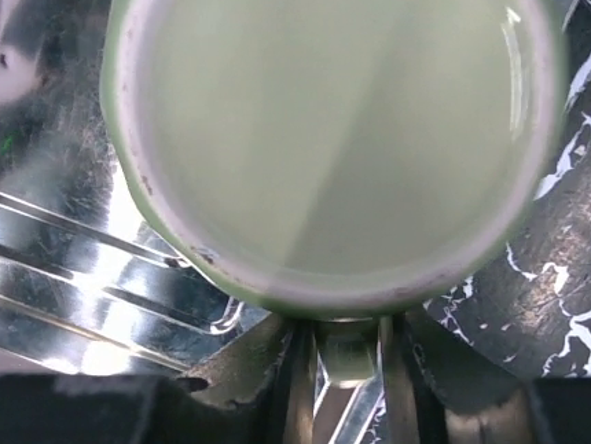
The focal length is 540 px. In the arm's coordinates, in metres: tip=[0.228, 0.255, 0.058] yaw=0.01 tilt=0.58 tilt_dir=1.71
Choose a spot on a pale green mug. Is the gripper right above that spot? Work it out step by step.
Pale green mug: pixel (333, 83)
Spot straight below the gripper: (349, 286)
Offset right in the picture ≈ 0.003 m
Offset up in the picture ≈ 0.058 m
Picture right, in the arm's axes = (cos(yaw), sin(yaw)) = (cos(0.01), sin(0.01)) = (1.000, 0.010)
Picture up, in the arm's axes = (-sin(yaw), cos(yaw)) = (-0.010, 1.000)
Move = offset right × picture right + offset up × picture up = 0.003 × (1.000, 0.010) + 0.058 × (-0.010, 1.000) = (0.002, 0.058) m
Target = tip + move = (0.228, 0.255) + (0.002, 0.058) = (0.230, 0.313) m
Distance to move = √(0.002² + 0.058²) = 0.058 m
Lined up (within 0.02 m)? 0.058 ≥ 0.02, so no
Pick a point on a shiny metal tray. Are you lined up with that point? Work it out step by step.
Shiny metal tray: pixel (40, 271)
Spot straight below the gripper: (349, 286)
Offset right in the picture ≈ -0.125 m
Offset up in the picture ≈ -0.018 m (measured parallel to the ground, though from here the point appears above the landing spot)
Picture right, in the arm's axes = (cos(yaw), sin(yaw)) = (cos(0.01), sin(0.01)) = (1.000, 0.010)
Picture up, in the arm's axes = (-sin(yaw), cos(yaw)) = (-0.010, 1.000)
Move = offset right × picture right + offset up × picture up = -0.125 × (1.000, 0.010) + (-0.018) × (-0.010, 1.000) = (-0.125, -0.019) m
Target = tip + move = (0.228, 0.255) + (-0.125, -0.019) = (0.103, 0.236) m
Distance to move = √((-0.125)² + (-0.019)²) = 0.126 m
Lined up (within 0.02 m)? 0.126 ≥ 0.02, so no
